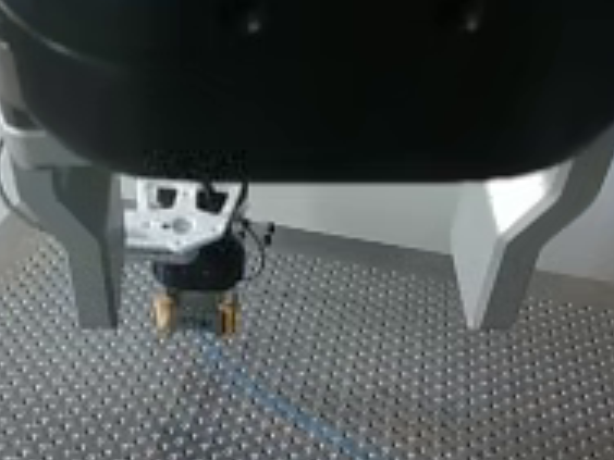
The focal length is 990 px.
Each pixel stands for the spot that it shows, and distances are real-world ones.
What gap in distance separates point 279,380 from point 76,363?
177 millimetres

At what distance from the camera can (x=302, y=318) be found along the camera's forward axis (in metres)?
0.956

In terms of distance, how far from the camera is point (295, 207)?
5.299 feet

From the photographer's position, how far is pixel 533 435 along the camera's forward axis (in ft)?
2.768

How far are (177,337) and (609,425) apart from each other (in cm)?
38.2

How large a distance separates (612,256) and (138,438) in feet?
3.226

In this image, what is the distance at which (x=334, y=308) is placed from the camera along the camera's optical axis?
98.0cm

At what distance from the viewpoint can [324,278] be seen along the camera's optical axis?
103.0 cm

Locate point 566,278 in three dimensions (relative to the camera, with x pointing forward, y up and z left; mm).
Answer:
(1097, -53, -278)

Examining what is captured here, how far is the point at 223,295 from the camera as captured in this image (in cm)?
78.6

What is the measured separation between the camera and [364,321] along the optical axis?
96.7cm

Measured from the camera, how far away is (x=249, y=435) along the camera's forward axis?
2.598 feet

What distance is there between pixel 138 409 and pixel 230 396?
81 mm

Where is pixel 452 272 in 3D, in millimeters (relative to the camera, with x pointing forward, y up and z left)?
(1074, -46, -154)

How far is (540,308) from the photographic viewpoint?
1.033m

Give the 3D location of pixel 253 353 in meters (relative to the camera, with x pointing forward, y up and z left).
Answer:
(0.894, -0.113, 0.049)

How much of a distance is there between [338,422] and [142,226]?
0.886 feet

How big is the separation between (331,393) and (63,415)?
0.230m
